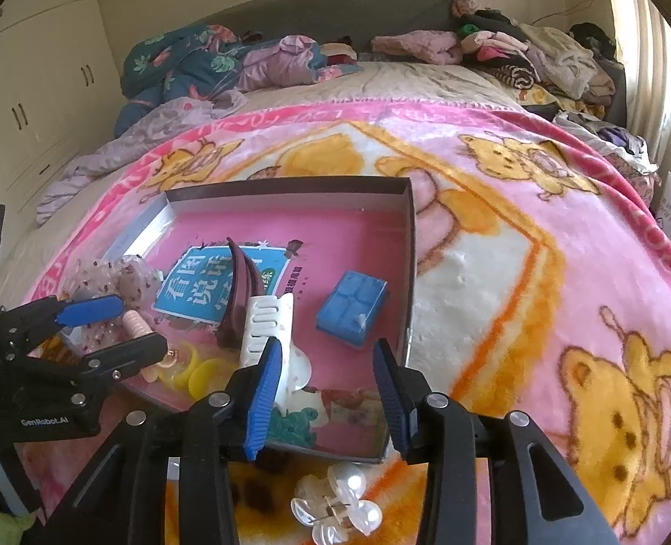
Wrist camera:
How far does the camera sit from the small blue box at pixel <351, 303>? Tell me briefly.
Approximately 16.8 cm.
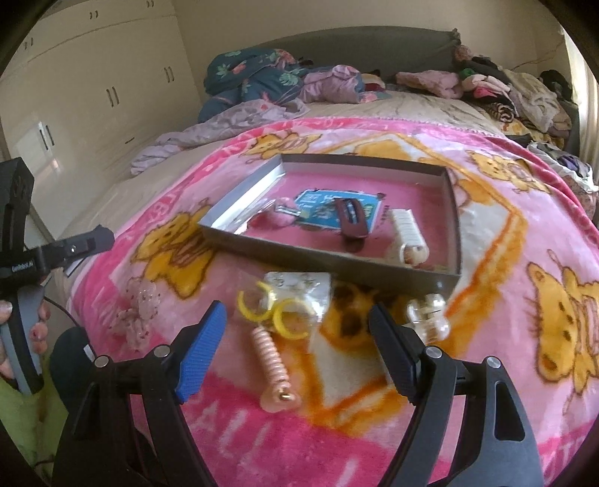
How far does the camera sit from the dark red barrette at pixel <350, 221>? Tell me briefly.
Approximately 24.6 cm.
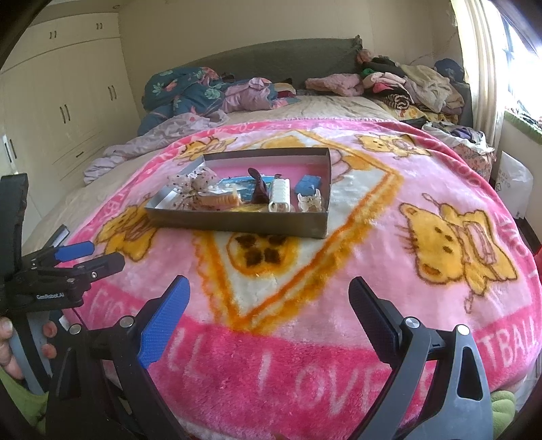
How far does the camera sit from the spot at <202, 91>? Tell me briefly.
Approximately 116.0 cm.
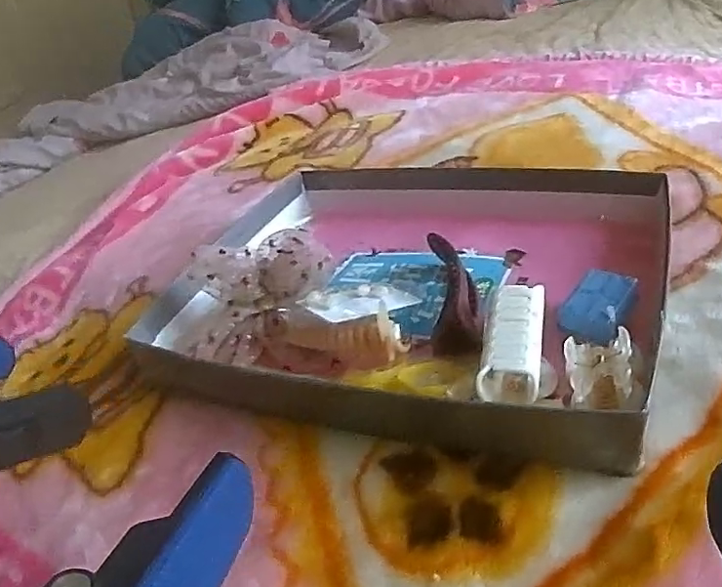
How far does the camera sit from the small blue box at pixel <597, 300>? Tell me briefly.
Approximately 29.2 cm.
